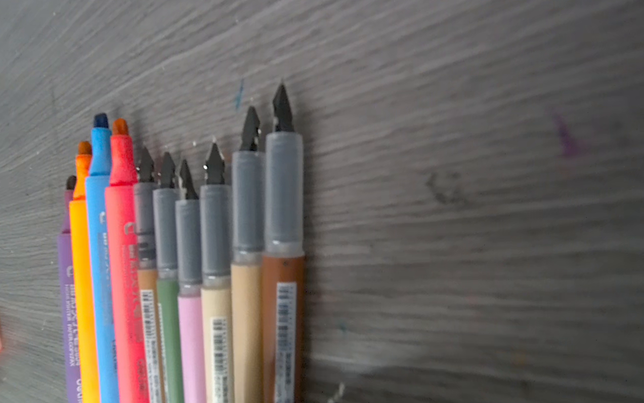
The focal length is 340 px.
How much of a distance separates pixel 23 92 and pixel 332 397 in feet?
0.816

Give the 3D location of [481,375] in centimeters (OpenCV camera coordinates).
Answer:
(3.4, 3.6, 7.7)

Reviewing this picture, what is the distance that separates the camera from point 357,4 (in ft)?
0.305

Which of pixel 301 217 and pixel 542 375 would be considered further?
pixel 301 217

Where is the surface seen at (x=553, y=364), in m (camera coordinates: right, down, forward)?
(0.045, 0.031, 0.071)

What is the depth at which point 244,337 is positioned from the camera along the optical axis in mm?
96

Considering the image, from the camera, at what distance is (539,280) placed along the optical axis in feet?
0.239

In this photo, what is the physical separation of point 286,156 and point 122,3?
0.114 m

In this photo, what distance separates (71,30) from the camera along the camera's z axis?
0.167 meters

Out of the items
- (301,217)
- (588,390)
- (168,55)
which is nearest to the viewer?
(588,390)

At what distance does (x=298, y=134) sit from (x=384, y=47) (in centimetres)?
2.9

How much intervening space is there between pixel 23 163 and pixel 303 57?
21.1 centimetres

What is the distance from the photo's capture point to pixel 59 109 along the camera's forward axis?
174 mm

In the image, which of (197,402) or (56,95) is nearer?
(197,402)

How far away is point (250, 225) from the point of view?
0.099 m

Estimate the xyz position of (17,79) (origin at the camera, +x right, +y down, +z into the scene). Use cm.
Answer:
(-19.6, -7.3, 20.2)

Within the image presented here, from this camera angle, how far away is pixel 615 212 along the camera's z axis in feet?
0.224

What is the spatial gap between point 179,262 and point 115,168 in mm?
48

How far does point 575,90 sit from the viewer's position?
72mm

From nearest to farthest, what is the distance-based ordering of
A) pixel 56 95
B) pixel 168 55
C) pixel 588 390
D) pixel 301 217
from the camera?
pixel 588 390 → pixel 301 217 → pixel 168 55 → pixel 56 95

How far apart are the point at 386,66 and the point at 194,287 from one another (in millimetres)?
84

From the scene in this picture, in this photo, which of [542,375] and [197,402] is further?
[197,402]

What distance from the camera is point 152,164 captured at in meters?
0.128
